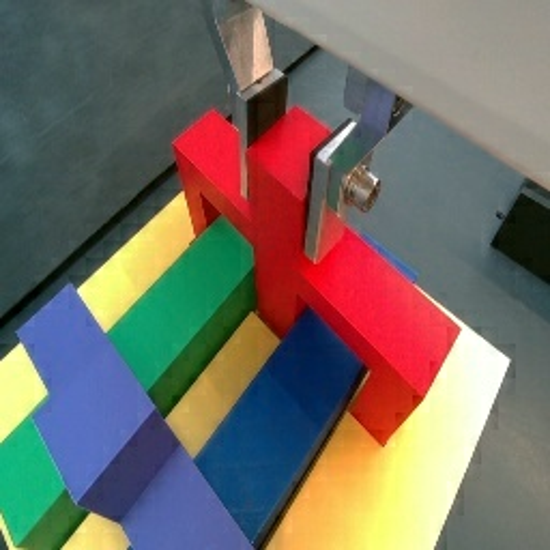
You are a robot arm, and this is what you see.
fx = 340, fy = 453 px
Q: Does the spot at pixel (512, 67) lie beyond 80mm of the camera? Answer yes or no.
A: no
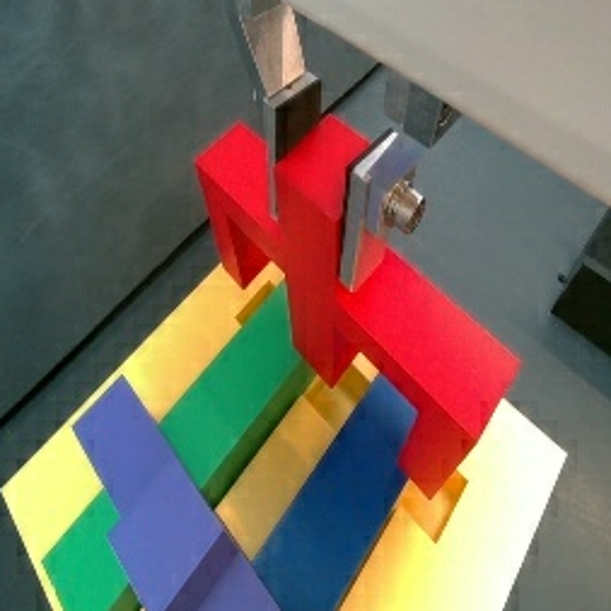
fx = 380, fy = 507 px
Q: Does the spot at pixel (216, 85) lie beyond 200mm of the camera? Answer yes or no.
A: yes
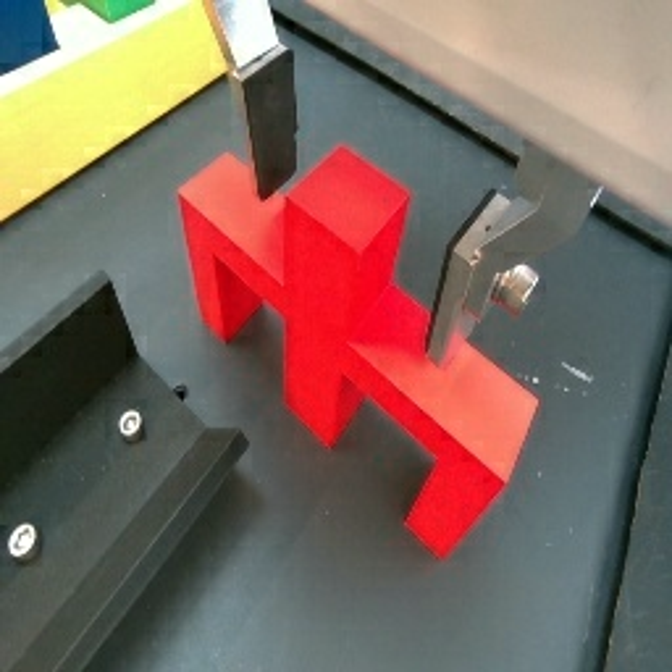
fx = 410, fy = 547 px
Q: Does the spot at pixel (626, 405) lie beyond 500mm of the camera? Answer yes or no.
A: no
